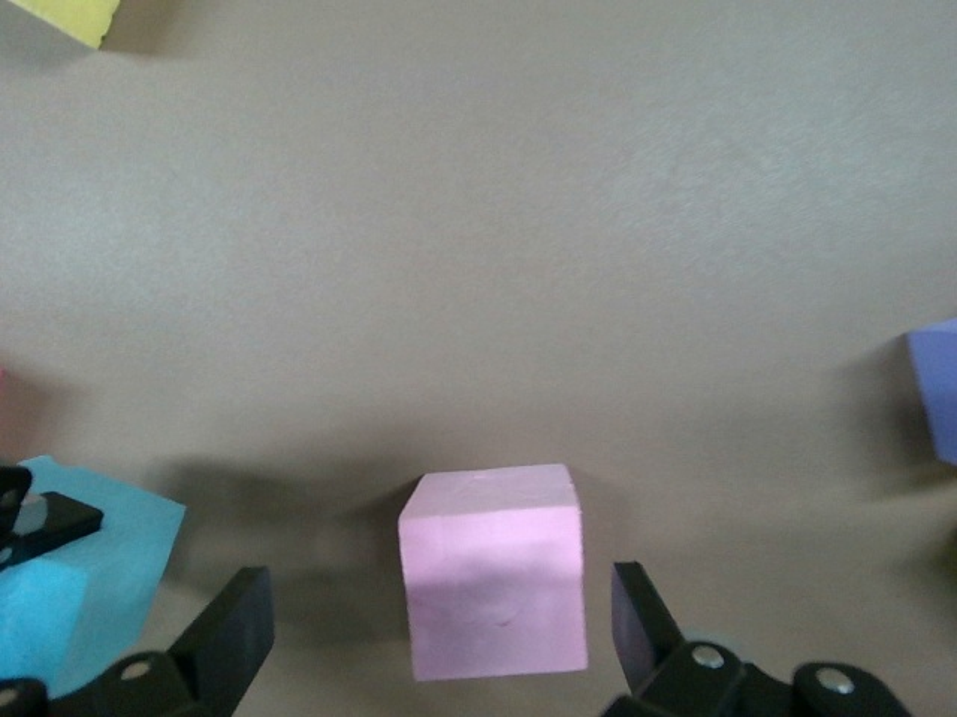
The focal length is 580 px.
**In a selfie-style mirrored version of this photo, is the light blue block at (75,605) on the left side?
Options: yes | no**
no

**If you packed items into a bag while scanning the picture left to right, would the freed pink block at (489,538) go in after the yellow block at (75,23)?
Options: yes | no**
yes

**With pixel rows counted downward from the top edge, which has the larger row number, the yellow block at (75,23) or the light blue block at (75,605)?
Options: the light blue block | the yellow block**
the light blue block

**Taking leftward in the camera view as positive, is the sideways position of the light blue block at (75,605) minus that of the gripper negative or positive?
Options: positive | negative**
positive

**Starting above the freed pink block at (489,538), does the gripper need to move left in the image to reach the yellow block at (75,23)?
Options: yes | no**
yes

